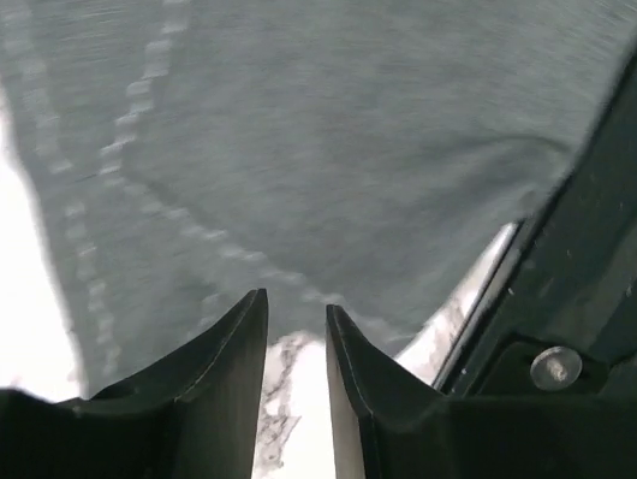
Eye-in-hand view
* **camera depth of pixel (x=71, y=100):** 22.4 centimeters
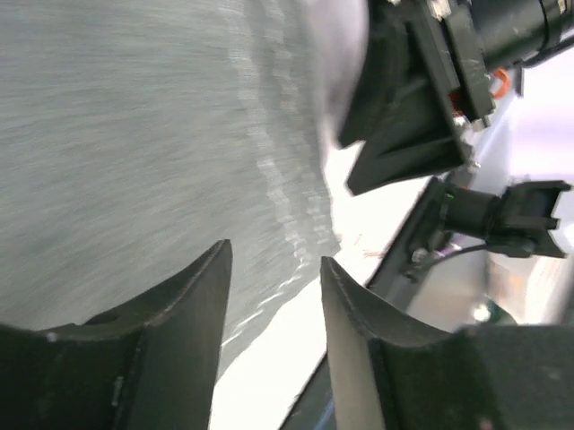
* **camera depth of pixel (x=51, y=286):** 16.4 centimeters
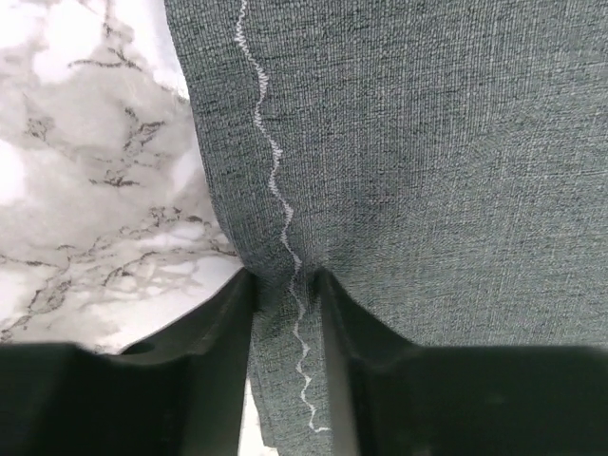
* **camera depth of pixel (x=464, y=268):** 14.7 centimeters
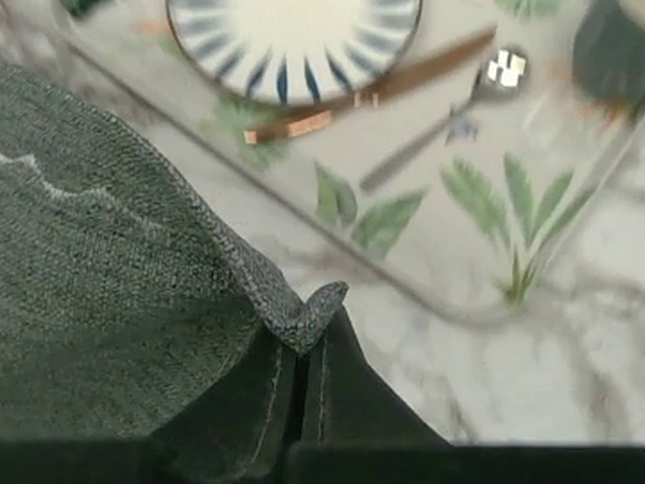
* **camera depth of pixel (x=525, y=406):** 48.5 centimeters
